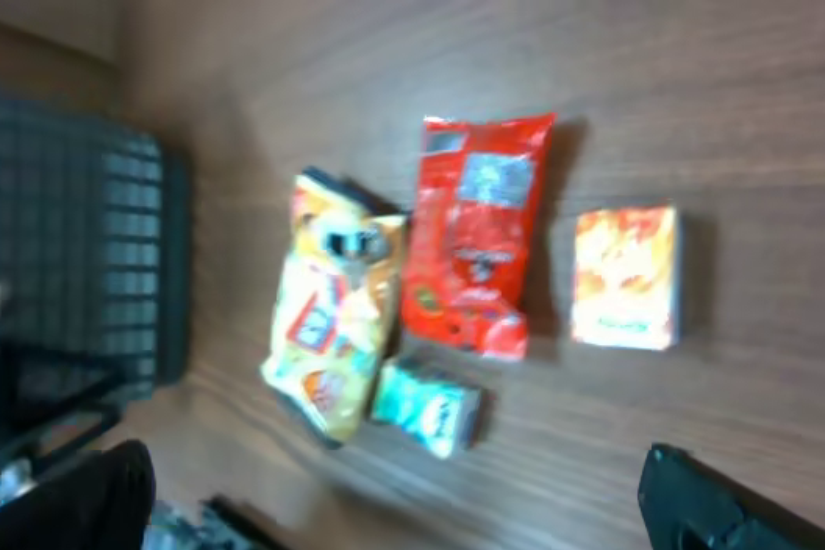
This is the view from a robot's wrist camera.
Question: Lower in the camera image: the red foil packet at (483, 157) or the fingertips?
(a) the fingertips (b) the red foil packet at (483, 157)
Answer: (a)

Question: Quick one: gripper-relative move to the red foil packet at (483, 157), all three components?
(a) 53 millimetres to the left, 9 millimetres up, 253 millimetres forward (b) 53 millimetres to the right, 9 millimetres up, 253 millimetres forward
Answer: (b)

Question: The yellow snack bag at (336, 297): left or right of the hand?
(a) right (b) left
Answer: (b)

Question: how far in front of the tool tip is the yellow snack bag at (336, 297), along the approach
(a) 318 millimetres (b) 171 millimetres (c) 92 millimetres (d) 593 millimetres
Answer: (a)

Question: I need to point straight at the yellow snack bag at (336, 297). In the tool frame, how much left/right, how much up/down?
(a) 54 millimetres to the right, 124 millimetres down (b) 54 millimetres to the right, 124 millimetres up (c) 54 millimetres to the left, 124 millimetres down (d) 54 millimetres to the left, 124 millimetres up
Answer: (c)

